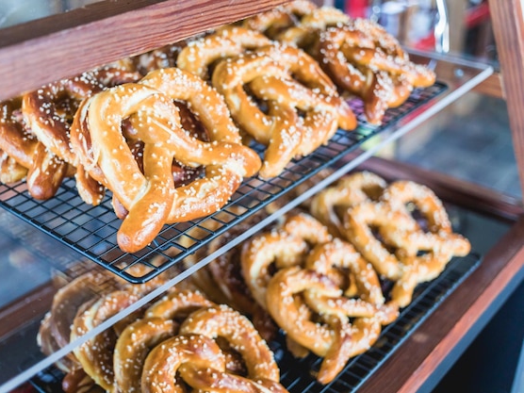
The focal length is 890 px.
### Determine the physical width of the pretzel knot @ (160, 152). Report lengths in cm.
12.7

### Range to the pretzel knot @ (160, 152) in cm?
63.9

